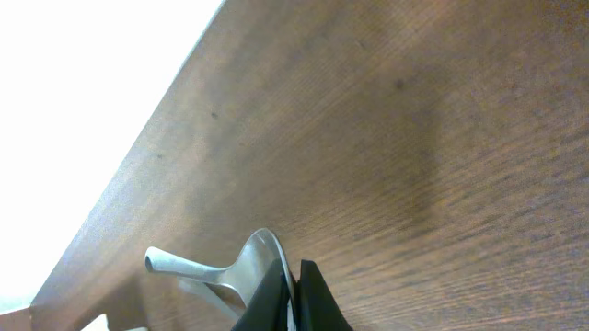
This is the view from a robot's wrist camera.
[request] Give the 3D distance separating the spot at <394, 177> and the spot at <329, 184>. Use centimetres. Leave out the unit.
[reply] 4.0
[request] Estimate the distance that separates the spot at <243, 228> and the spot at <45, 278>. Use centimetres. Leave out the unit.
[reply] 81.6
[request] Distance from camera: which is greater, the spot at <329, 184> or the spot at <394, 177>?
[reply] spot at <329, 184>
